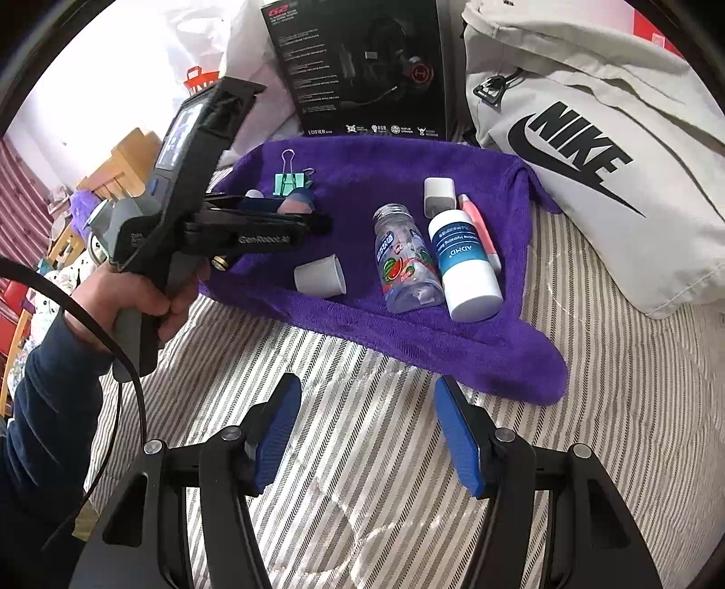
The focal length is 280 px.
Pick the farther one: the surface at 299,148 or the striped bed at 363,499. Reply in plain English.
Of the surface at 299,148 and the striped bed at 363,499, the one farther from the camera is the surface at 299,148.
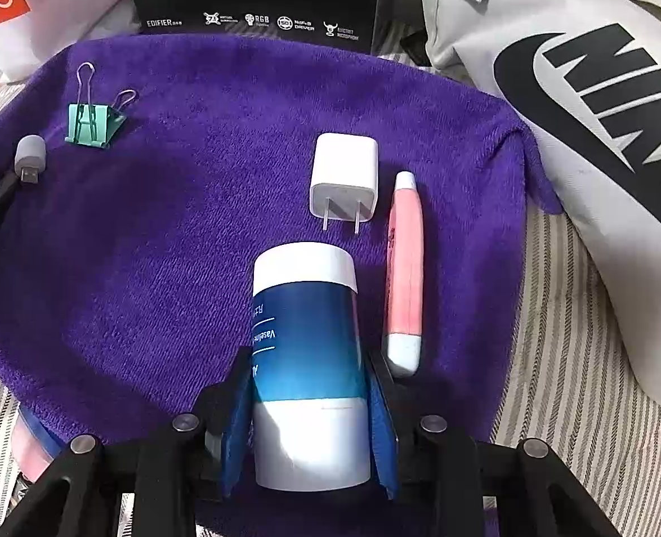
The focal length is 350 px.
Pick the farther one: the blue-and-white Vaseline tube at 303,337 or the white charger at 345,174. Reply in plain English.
Of the blue-and-white Vaseline tube at 303,337 and the white charger at 345,174, the one farther from the camera is the white charger.
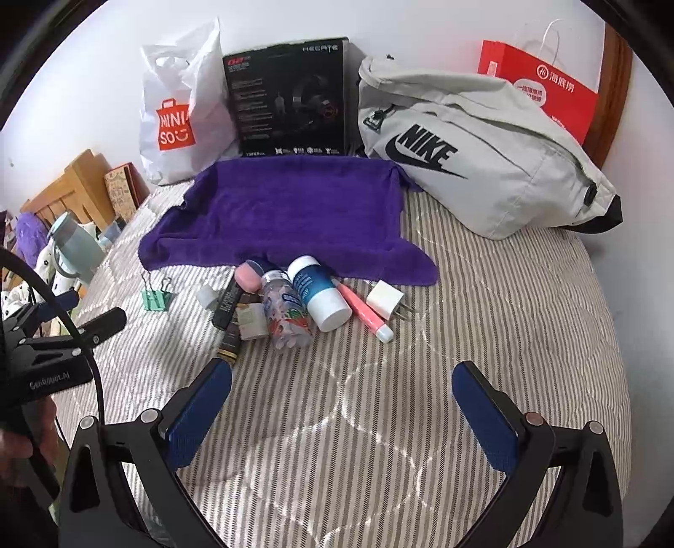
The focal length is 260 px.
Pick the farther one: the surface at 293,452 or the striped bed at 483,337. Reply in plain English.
Of the surface at 293,452 and the striped bed at 483,337, the one farther from the camera is the striped bed at 483,337.
